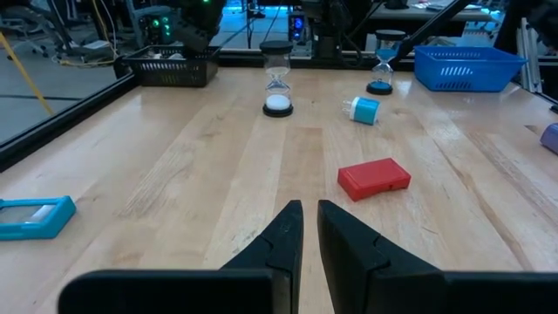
Q1. Quick one: tapping the sand timer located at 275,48 to move it farther from the red block located at 370,178. right or left side, as seen in the image?
A1. right

Q2. If you trim the photo inward from its right edge, which gets cut off first, the sand timer or the red block located at 370,178?
A2. the red block

